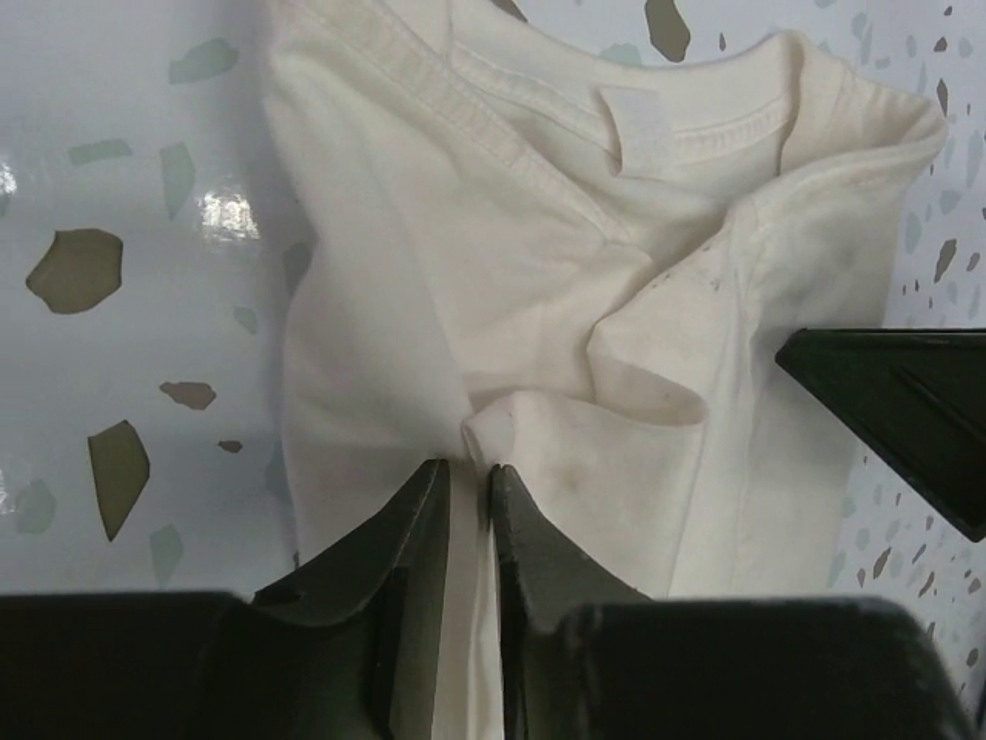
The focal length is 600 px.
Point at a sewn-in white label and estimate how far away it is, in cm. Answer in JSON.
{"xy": [644, 134], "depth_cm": 17.6}
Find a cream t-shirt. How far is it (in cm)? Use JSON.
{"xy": [576, 250], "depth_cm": 16.8}
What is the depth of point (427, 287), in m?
0.142
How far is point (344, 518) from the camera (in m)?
0.148
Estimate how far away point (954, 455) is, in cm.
18.0
